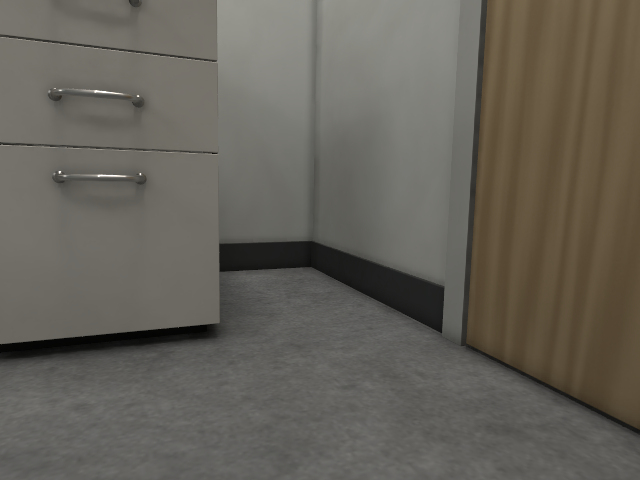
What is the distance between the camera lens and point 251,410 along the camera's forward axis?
2.000 feet

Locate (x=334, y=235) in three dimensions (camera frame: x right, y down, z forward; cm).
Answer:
(4.9, -1.5, 149.6)

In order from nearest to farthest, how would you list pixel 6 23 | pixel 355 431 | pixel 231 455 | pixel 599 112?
pixel 231 455 → pixel 355 431 → pixel 599 112 → pixel 6 23

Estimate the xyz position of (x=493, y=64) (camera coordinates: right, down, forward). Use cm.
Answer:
(30.7, -31.1, 78.3)

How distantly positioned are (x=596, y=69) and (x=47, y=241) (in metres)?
0.89

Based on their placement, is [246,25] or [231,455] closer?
[231,455]

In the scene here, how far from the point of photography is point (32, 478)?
1.516ft

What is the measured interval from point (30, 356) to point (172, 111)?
503mm

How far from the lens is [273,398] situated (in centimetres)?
64.5

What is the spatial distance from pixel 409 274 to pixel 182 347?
21.42 inches

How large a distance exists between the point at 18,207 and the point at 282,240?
3.211 feet

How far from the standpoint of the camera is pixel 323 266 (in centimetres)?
156.4

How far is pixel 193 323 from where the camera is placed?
0.87 meters

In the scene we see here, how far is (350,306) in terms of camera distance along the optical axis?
3.759 feet

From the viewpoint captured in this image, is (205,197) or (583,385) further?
(205,197)

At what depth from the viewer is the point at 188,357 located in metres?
0.79

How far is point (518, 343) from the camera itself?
747 millimetres

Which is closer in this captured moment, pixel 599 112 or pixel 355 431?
pixel 355 431

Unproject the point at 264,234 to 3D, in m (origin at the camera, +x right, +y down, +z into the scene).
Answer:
(-0.203, -0.020, 1.615)

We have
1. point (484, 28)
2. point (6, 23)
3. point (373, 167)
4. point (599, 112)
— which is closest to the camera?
point (599, 112)

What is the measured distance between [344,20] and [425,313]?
0.94 m

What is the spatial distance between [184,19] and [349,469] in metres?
0.77

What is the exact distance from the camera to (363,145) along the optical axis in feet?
4.21
